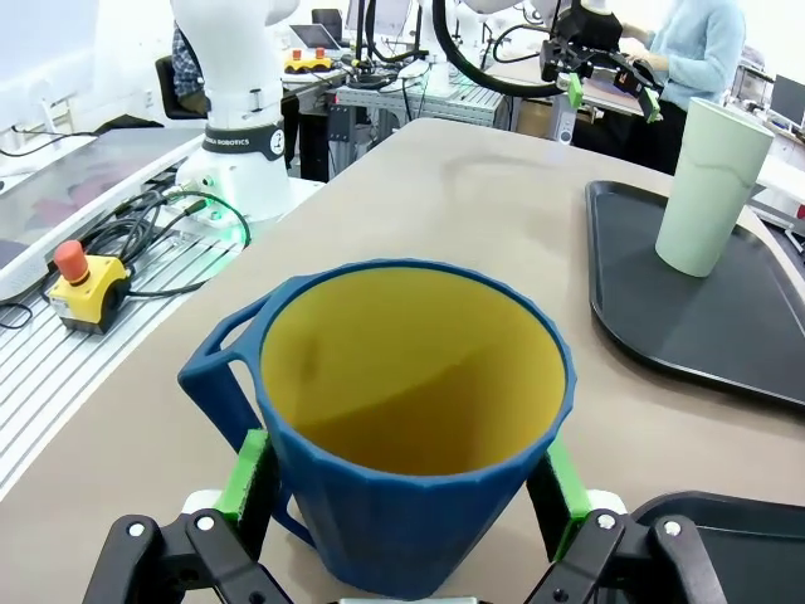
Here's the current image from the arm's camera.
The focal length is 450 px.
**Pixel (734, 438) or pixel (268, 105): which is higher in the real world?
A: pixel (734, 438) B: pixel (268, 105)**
B

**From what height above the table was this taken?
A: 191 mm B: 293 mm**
A

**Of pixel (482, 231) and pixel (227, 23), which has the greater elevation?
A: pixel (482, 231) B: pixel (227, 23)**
B

